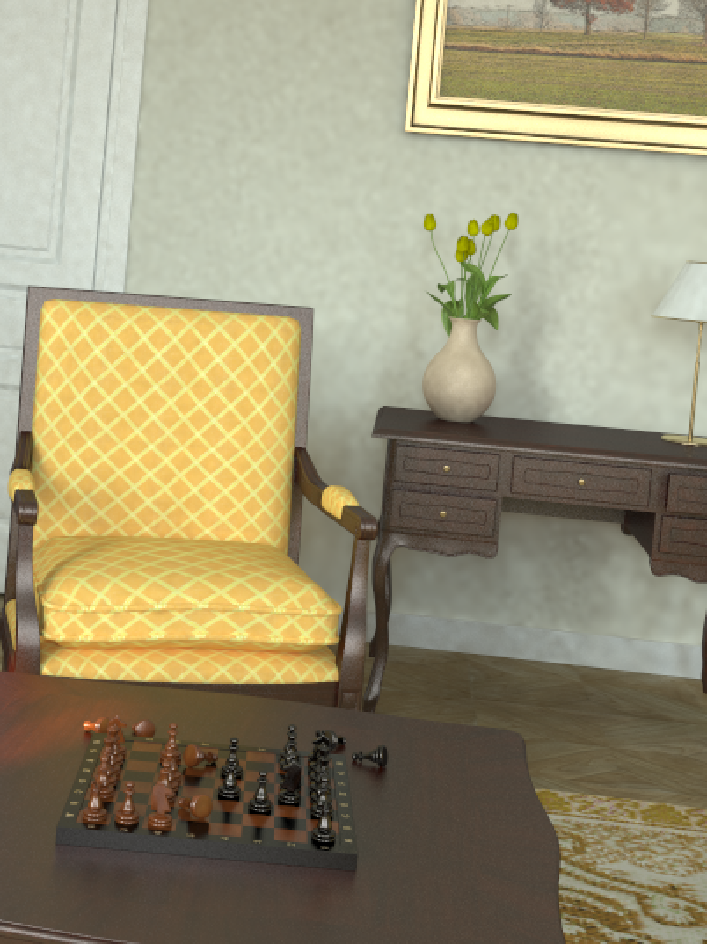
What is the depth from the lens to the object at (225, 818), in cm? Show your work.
Opposite edges: (67, 795), (356, 820)
Actual size across the view ≈ 37.9 cm
Size in the image = √((356 − 67)² + (820 − 795)²) = 290 px
Focal length ≈ 1560 px
Depth = focal length × actual size ÷ size in the image = 1560 × 37.9 ÷ 290 = 203.9 cm
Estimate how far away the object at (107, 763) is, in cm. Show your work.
Opposite edges: (117, 724), (100, 794)
Actual size across the view ≈ 9.3 cm
Size in the image = √((117 − 100)² + (794 − 724)²) = 72 px
Depth = focal length × actual size ÷ size in the image = 1560 × 9.3 ÷ 72 = 201.5 cm
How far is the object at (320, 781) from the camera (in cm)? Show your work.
Opposite edges: (318, 751), (321, 800)
Actual size across the view ≈ 6.4 cm
Size in the image = √((321 − 318)² + (800 − 751)²) = 49 px
Depth = focal length × actual size ÷ size in the image = 1560 × 6.4 ÷ 49 = 203.8 cm
